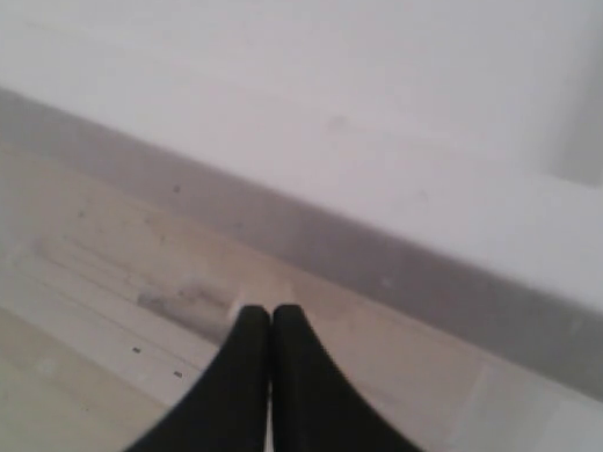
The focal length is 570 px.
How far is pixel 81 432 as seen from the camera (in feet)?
1.026

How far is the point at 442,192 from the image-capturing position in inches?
3.24

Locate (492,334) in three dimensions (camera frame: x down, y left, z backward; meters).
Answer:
(0.015, -0.026, -0.082)

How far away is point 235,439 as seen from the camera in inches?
2.79

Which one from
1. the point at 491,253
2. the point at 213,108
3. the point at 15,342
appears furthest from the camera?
the point at 15,342

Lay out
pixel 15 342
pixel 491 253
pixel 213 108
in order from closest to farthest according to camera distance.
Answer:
pixel 491 253
pixel 213 108
pixel 15 342

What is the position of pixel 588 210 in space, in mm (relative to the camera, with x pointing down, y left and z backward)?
(-2, -38, -78)

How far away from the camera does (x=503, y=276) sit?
0.074m

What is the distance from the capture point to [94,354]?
1.113 feet

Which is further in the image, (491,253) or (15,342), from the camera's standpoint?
(15,342)

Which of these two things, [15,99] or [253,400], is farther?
[15,99]

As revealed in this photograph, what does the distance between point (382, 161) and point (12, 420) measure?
1.020ft

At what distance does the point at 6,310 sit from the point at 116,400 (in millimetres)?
105

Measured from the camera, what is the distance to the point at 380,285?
8.8 centimetres

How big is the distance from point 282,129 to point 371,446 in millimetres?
50

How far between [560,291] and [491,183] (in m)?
0.018

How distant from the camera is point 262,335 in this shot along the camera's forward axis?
0.101 m

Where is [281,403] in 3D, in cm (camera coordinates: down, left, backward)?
(2.8, 0.3, -9.1)

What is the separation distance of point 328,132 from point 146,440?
0.052 meters

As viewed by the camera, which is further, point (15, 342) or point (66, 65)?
point (15, 342)

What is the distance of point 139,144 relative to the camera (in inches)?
3.82

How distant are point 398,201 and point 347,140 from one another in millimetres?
15

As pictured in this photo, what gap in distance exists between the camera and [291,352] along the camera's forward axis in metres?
0.095
